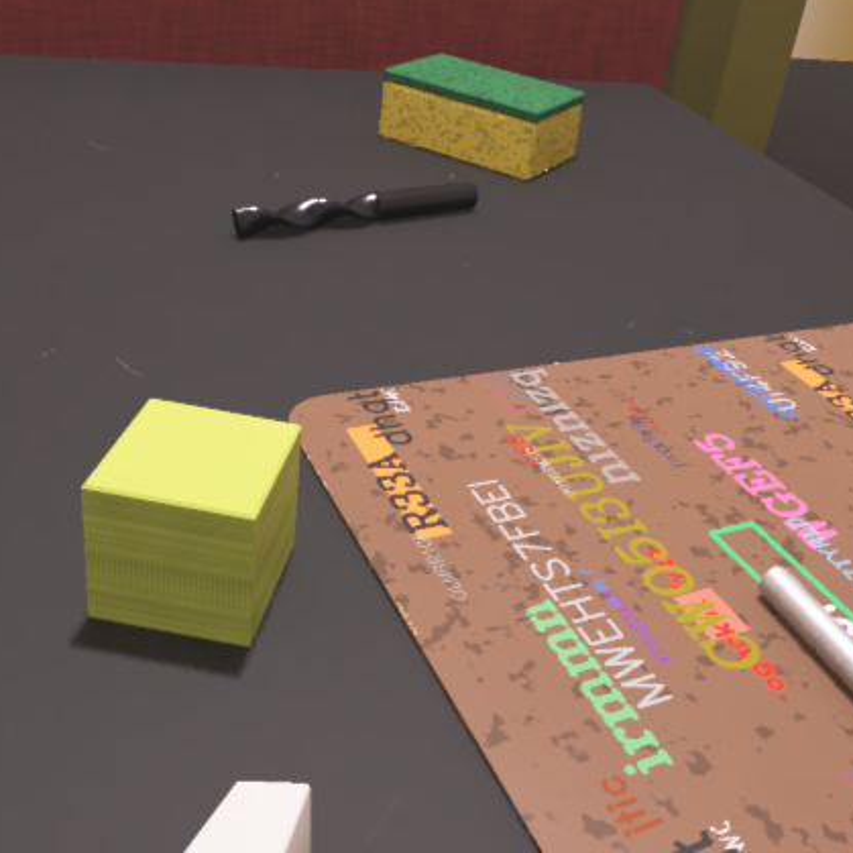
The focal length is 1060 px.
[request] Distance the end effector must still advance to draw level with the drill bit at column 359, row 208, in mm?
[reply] 337 millimeters
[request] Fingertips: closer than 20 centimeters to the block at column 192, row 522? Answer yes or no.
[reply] yes
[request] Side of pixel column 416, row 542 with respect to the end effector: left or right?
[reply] left
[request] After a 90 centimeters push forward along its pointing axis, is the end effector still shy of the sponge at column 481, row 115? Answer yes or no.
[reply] no
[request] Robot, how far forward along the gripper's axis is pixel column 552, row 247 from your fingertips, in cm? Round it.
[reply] 35 centimeters
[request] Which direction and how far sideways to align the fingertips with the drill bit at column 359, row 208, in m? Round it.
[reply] left 0.09 meters
